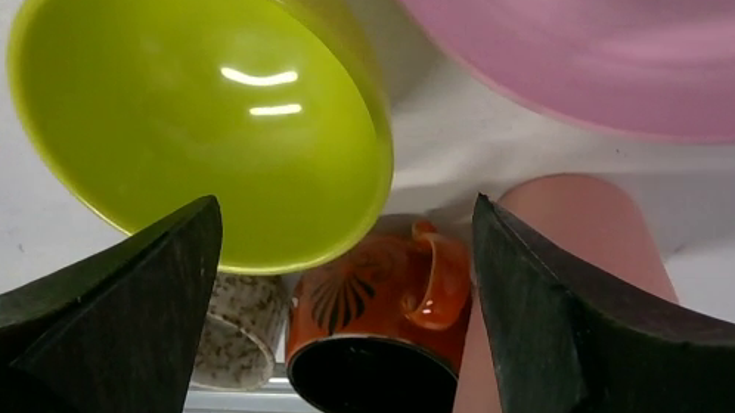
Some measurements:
Printed on a clear overhead transparency and flipped over, which side of the mug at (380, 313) would the cup show up on, right or left?
Answer: right
If a pointer landed on the cup when it was meant for the mug, which direction would correct it, right or left?
Answer: right
